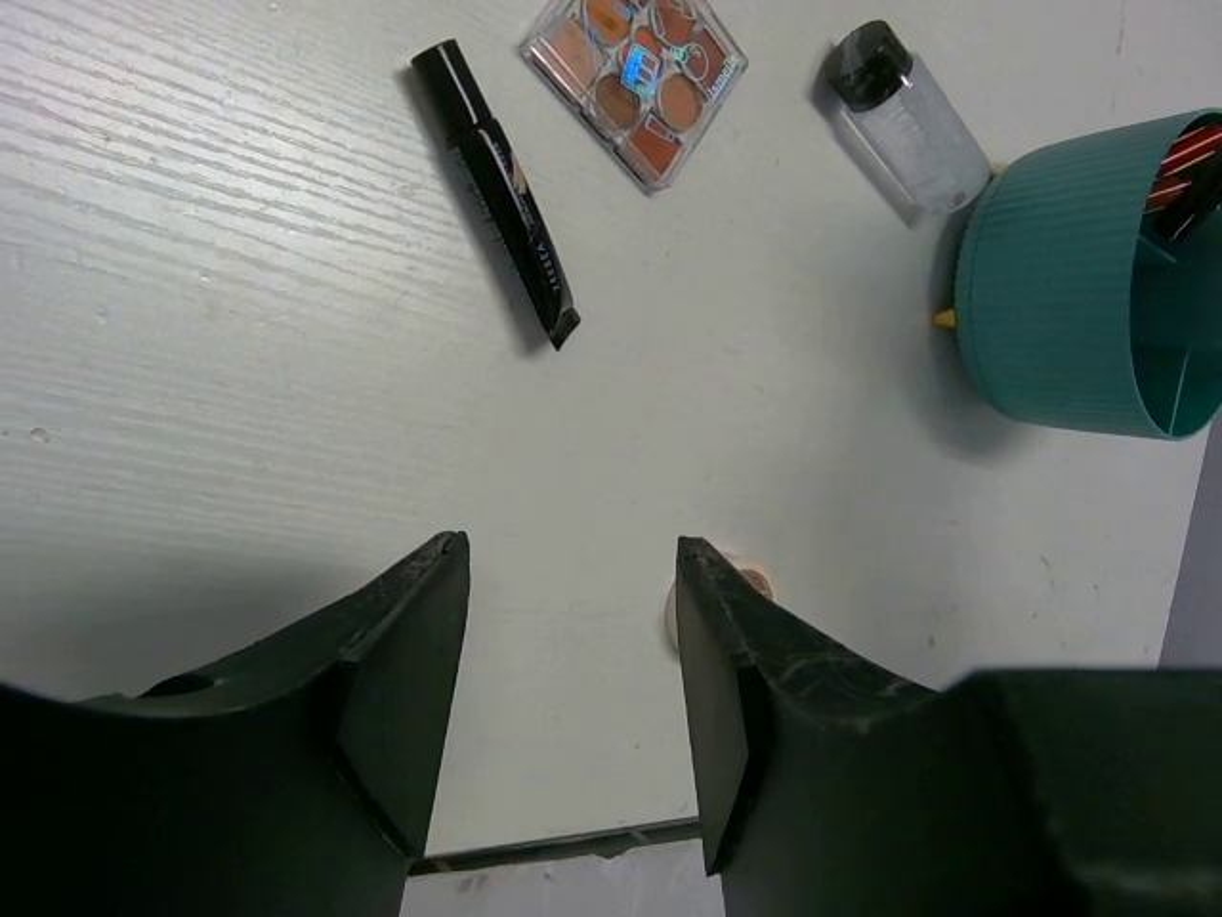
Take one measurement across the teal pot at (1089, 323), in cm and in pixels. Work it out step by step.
Actual span ~ 13.8 cm
Edges: (1088, 136), (1088, 430)
Span in the image = 430 - 136 = 294 px
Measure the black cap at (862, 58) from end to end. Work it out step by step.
Actual span ~ 3.1 cm
Edges: (846, 37), (890, 94)
Span in the image = sqrt((890 - 846)**2 + (94 - 37)**2) = 72 px
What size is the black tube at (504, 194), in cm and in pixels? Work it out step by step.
Actual span ~ 9.7 cm
Edges: (427, 49), (575, 328)
Span in the image = sqrt((575 - 427)**2 + (328 - 49)**2) = 316 px
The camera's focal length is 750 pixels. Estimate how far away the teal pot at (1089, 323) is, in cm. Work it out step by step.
Depth = focal length * actual span / span in the image = 750 * 13.8 / 294 = 35.2 cm
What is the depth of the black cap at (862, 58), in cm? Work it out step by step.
Depth = focal length * actual span / span in the image = 750 * 3.1 / 72 = 32.3 cm
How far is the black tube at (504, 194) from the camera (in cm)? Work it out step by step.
Depth = focal length * actual span / span in the image = 750 * 9.7 / 316 = 23.0 cm
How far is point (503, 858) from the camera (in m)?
0.29
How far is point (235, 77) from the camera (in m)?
0.20
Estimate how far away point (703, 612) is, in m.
0.10
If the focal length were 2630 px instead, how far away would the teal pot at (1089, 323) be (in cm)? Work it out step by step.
Depth = focal length * actual span / span in the image = 2630 * 13.8 / 294 = 123.4 cm
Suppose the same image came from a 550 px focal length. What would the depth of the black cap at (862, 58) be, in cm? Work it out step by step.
Depth = focal length * actual span / span in the image = 550 * 3.1 / 72 = 23.7 cm
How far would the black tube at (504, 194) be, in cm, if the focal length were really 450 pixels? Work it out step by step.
Depth = focal length * actual span / span in the image = 450 * 9.7 / 316 = 13.8 cm
